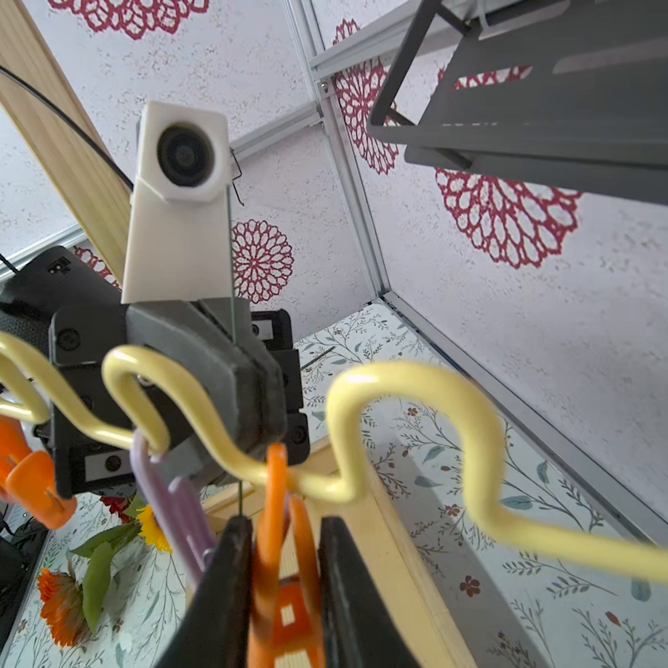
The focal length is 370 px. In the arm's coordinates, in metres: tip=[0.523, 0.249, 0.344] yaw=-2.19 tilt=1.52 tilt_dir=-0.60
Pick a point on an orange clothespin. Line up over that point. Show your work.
Orange clothespin: pixel (276, 638)
Where the gripper would land: (288, 540)
Gap right in the picture ≈ -0.006 m
Gap up in the picture ≈ -0.016 m
Picture right, in the arm's axes = (cos(yaw), sin(yaw)) = (cos(-2.19), sin(-2.19)) = (-0.580, -0.814)
Picture up, in the arm's axes = (-sin(yaw), cos(yaw)) = (0.814, -0.580)
Move = gap right × picture right + gap up × picture up = -0.006 × (-0.580, -0.814) + (-0.016) × (0.814, -0.580) = (-0.010, 0.014) m
Target = tip + move = (0.523, 0.249) + (-0.010, 0.014) = (0.513, 0.263) m
Length of the move = √((-0.010)² + 0.014²) = 0.017 m
Lined up already (within 0.02 m)? 0.017 < 0.02, so yes
